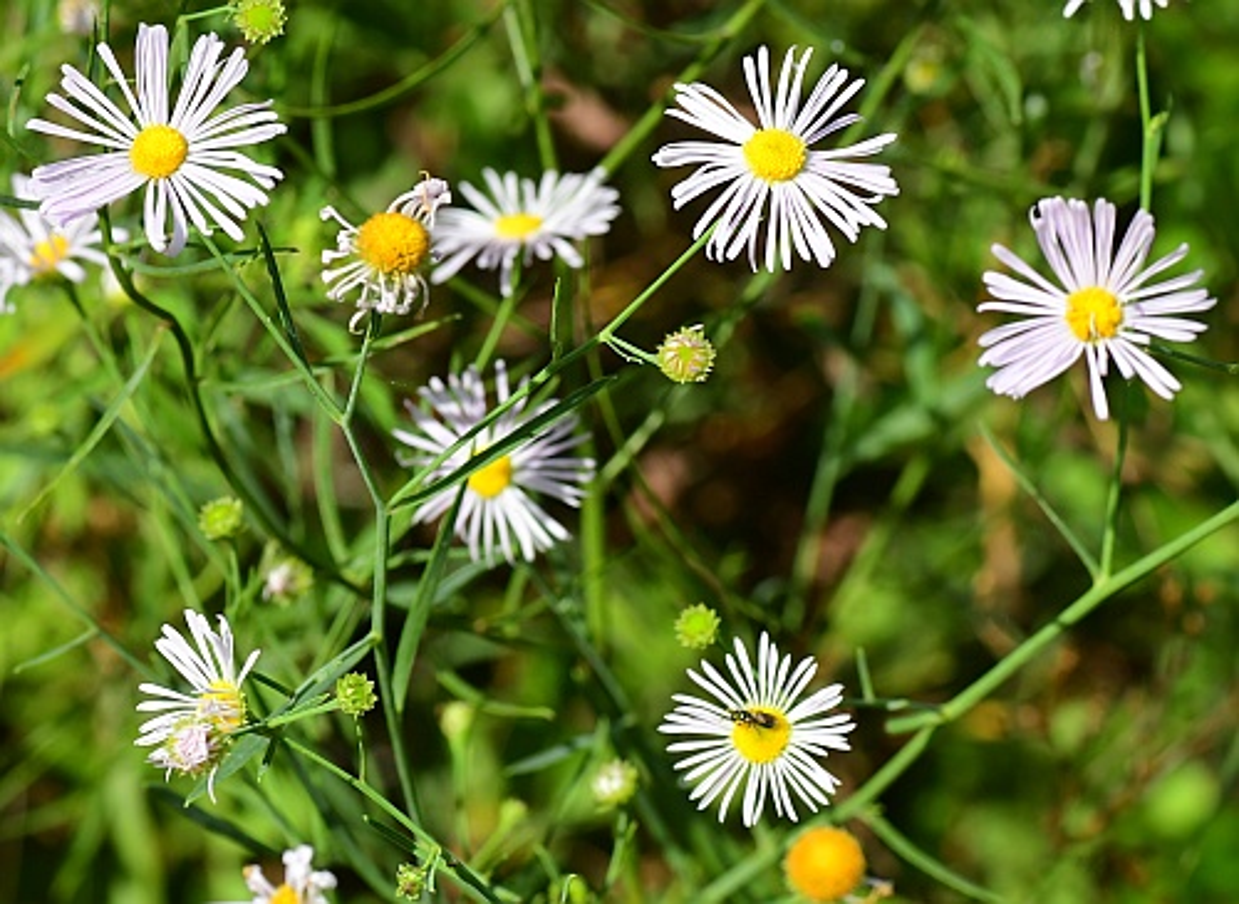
Input: Tell me if the white daisy flower near (162,144) is wider than 50 mm. Reply YES or NO.
Output: NO.
Input: how far between the white daisy flower near (162,144) and the yellow disc floret near (823,865)
[millimetres] No need to be exact. Digits only.
Output: 94
Input: How far is the white daisy flower near (162,144) from me, looking through this camera, in millimetres? No need to be exact. Digits only.
Output: 225
Input: What's the camera's distance to the wilted flower head near (201,707), in millimetres? No need to be exact. Digits only.
Output: 217
